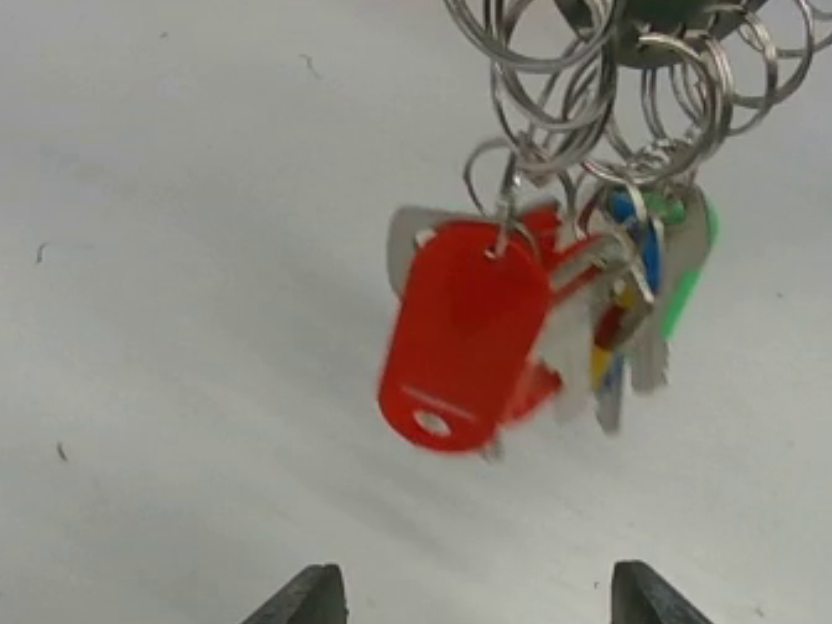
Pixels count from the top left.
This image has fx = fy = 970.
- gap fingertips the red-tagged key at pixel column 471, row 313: 4.2 cm.
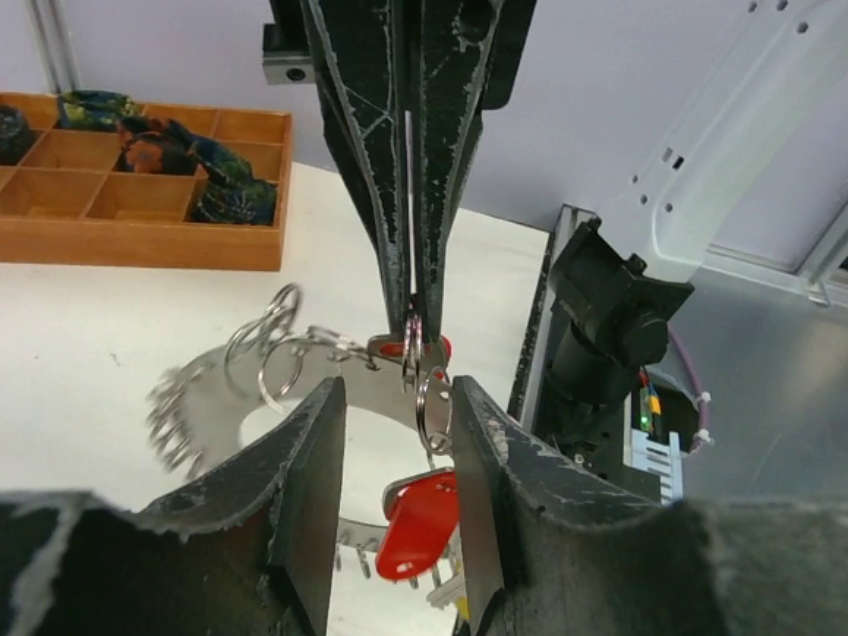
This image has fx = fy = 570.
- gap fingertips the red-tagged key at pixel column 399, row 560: 7.6 cm.
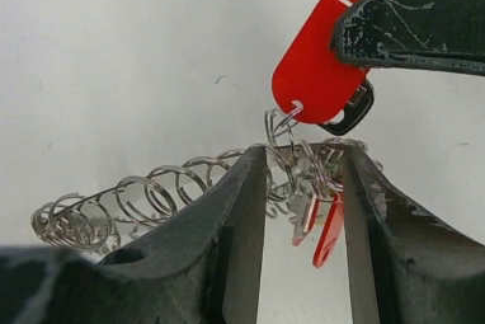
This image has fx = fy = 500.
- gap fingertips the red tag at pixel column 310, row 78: 2.7 cm.
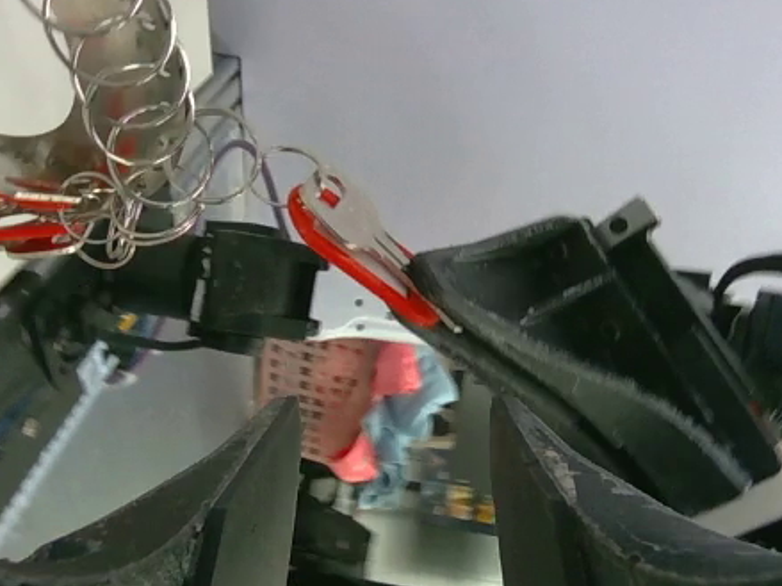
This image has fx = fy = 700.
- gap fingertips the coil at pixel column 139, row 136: 9.0 cm.
